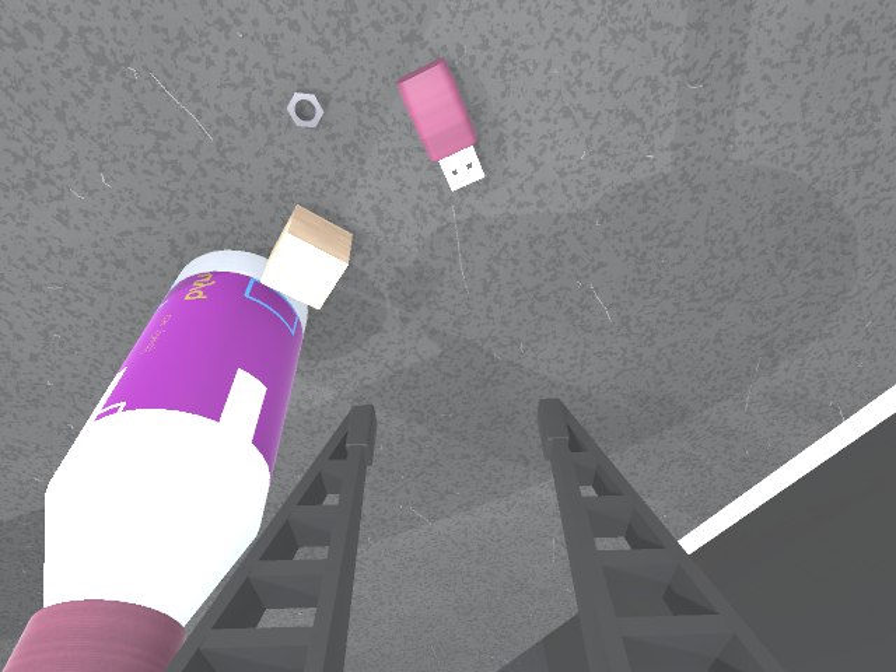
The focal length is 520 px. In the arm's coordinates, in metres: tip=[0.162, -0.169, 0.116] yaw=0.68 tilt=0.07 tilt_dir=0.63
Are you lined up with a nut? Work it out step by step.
Nut: pixel (298, 115)
Where the gripper would land: (440, 281)
Error right in the picture ≈ -0.040 m
Error up in the picture ≈ 0.066 m
Picture right, in the arm's axes = (cos(yaw), sin(yaw)) = (cos(0.68), sin(0.68)) = (0.778, 0.629)
Picture up, in the arm's axes = (-sin(yaw), cos(yaw)) = (-0.629, 0.778)
Move = error right × picture right + error up × picture up = -0.040 × (0.778, 0.629) + 0.066 × (-0.629, 0.778) = (-0.073, 0.026) m
Goal = tip + move = (0.162, -0.169) + (-0.073, 0.026) = (0.089, -0.143) m
Distance to move = √((-0.073)² + 0.026²) = 0.077 m
Lined up (within 0.02 m)? 0.077 ≥ 0.02, so no
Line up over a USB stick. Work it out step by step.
USB stick: pixel (443, 121)
Where the gripper would land: (440, 281)
Error right in the picture ≈ 0.003 m
Error up in the picture ≈ 0.063 m
Picture right, in the arm's axes = (cos(yaw), sin(yaw)) = (cos(0.68), sin(0.68)) = (0.778, 0.629)
Picture up, in the arm's axes = (-sin(yaw), cos(yaw)) = (-0.629, 0.778)
Move = error right × picture right + error up × picture up = 0.003 × (0.778, 0.629) + 0.063 × (-0.629, 0.778) = (-0.037, 0.051) m
Goal = tip + move = (0.162, -0.169) + (-0.037, 0.051) = (0.125, -0.118) m
Distance to move = √((-0.037)² + 0.051²) = 0.063 m
Lined up already (within 0.02 m)? 0.063 ≥ 0.02, so no
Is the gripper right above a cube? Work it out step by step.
Cube: pixel (308, 258)
Where the gripper would land: (440, 281)
Error right in the picture ≈ -0.043 m
Error up in the picture ≈ 0.026 m
Picture right, in the arm's axes = (cos(yaw), sin(yaw)) = (cos(0.68), sin(0.68)) = (0.778, 0.629)
Picture up, in the arm's axes = (-sin(yaw), cos(yaw)) = (-0.629, 0.778)
Move = error right × picture right + error up × picture up = -0.043 × (0.778, 0.629) + 0.026 × (-0.629, 0.778) = (-0.050, -0.007) m
Goal = tip + move = (0.162, -0.169) + (-0.050, -0.007) = (0.112, -0.176) m
Distance to move = √((-0.050)² + (-0.007)²) = 0.050 m
Lined up (within 0.02 m)? 0.050 ≥ 0.02, so no
